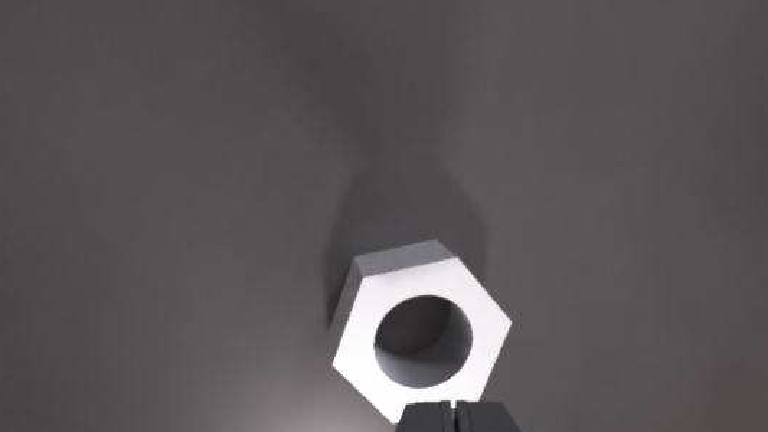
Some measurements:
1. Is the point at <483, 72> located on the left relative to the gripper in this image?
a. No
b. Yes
a
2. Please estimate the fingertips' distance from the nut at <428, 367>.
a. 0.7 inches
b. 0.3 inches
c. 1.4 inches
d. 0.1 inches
c
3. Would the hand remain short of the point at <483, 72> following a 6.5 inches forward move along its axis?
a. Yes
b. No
b
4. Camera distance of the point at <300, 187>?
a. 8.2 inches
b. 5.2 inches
b
